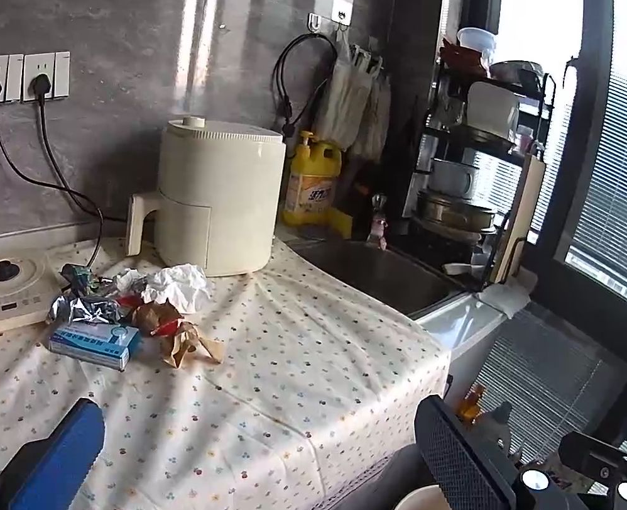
Report the depth value at the dotted tablecloth seen at (258, 393). Report lengths in inches. 16.9 inches
I need to know: is the sink seen at (377, 273) over 90 inches from the camera? Yes or no? no
What's the 3D distance the dotted tablecloth seen at (258, 393) to the blue box seen at (95, 339)? Report lengths in inches. 8.4 inches
closer to camera: point (154, 122) or the cream air fryer seen at (217, 195)? the cream air fryer seen at (217, 195)
Please tell me the depth of the crumpled white tissue seen at (179, 283) as seen from the camera. Report lengths in inches. 20.8 inches
Taking 8 inches as the threshold, is the brown paper wad seen at (183, 343) beyond it from the camera? Yes or no? yes
So how far away from us is the induction cooker seen at (0, 292) in this picture? Report lengths in inches. 17.1 inches
